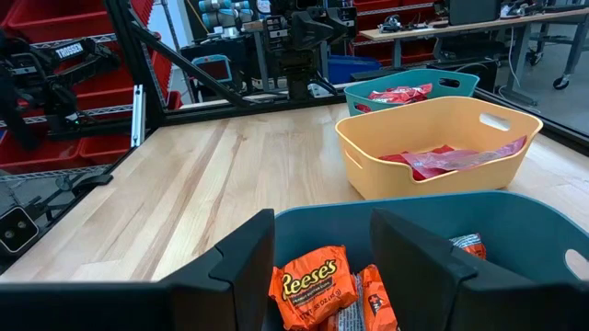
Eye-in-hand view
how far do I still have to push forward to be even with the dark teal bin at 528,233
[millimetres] 85 millimetres
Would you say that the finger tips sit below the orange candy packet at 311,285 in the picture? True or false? False
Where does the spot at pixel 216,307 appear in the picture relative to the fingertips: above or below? Below
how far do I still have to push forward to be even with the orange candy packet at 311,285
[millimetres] 71 millimetres
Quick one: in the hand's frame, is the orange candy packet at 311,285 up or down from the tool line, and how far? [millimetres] 95 millimetres down
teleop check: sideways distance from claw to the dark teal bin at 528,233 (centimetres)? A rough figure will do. 15 centimetres to the right
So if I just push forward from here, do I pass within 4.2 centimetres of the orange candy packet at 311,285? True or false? False
